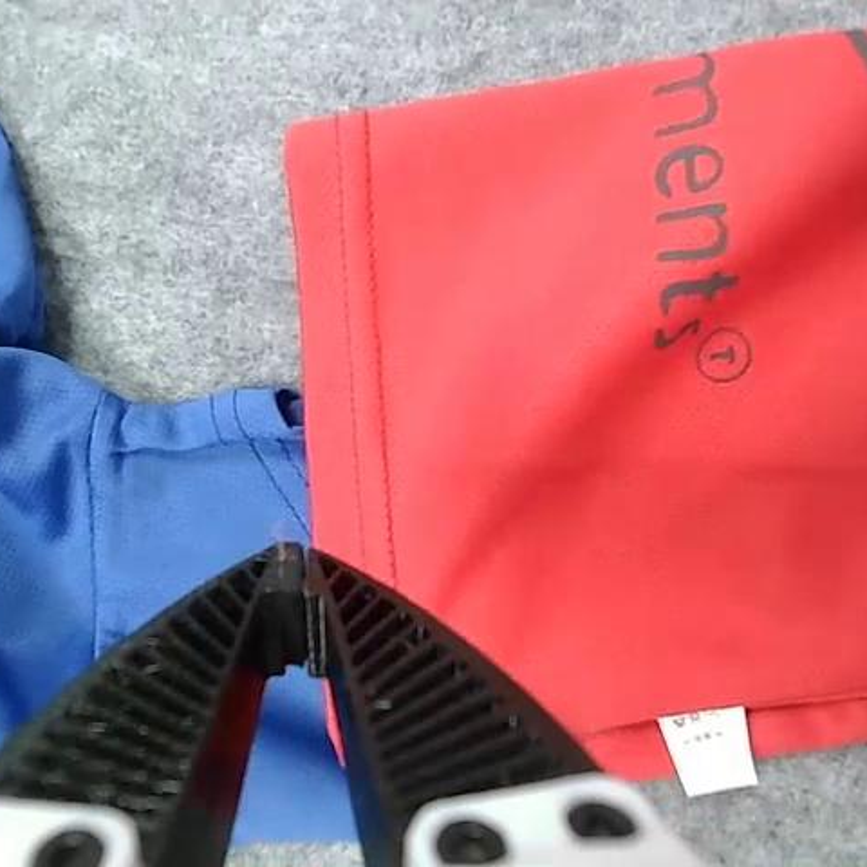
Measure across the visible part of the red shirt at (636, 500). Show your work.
Real size ≈ 14.8 cm
Edges: (605, 70), (656, 776)
Size in pixels = √((656 - 605)² + (776 - 70)²) = 708 px
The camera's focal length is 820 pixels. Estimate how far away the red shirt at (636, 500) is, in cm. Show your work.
Distance = focal length · real size / size in pixels = 820 · 14.8 / 708 = 17.1 cm
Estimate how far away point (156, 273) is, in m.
0.20
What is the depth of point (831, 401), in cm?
16.5
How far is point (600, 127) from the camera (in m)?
0.17
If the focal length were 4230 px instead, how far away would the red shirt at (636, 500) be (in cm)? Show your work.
Distance = focal length · real size / size in pixels = 4230 · 14.8 / 708 = 88.4 cm
